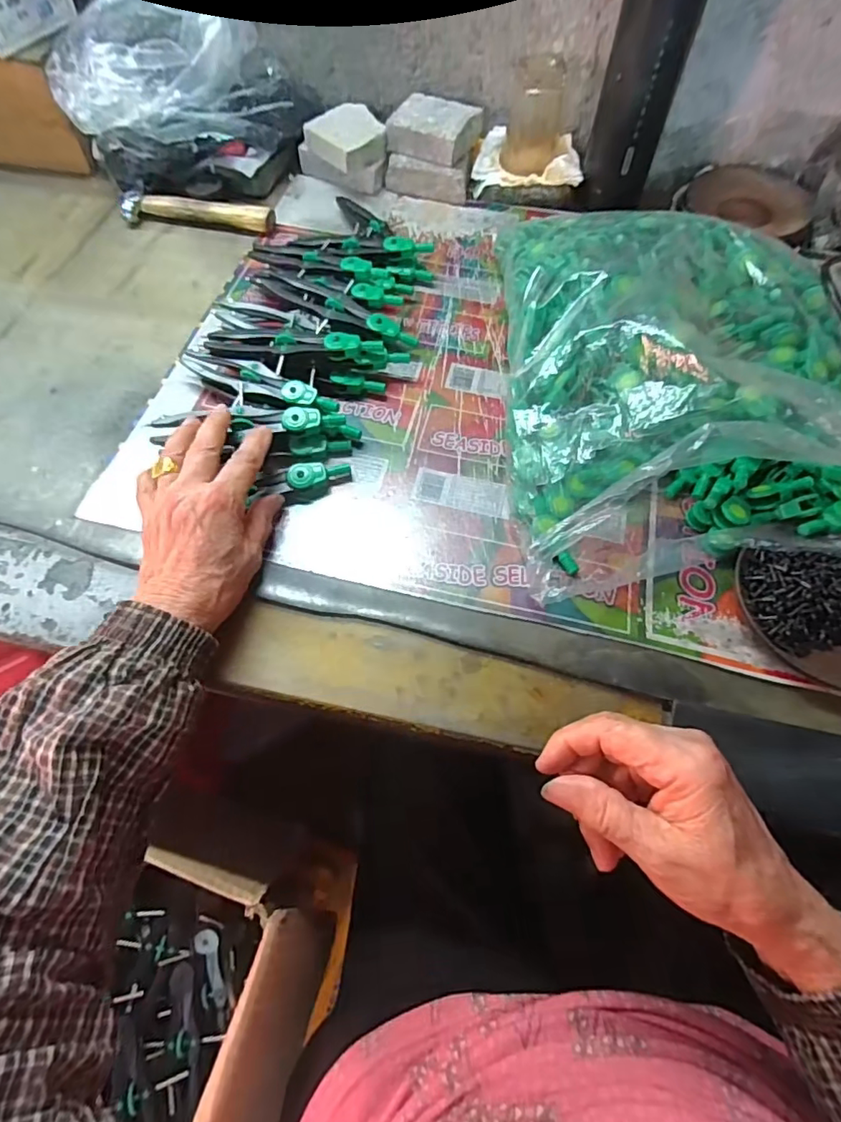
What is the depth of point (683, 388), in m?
0.353
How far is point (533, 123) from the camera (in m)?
0.505
